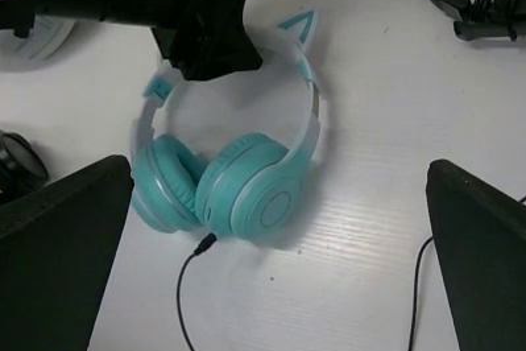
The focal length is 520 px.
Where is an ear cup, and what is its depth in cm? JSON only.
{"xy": [166, 169], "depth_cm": 41.2}
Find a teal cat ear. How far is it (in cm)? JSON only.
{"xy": [301, 27], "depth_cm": 47.1}
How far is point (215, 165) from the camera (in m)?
0.398
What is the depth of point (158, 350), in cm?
44.2
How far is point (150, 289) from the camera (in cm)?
46.3
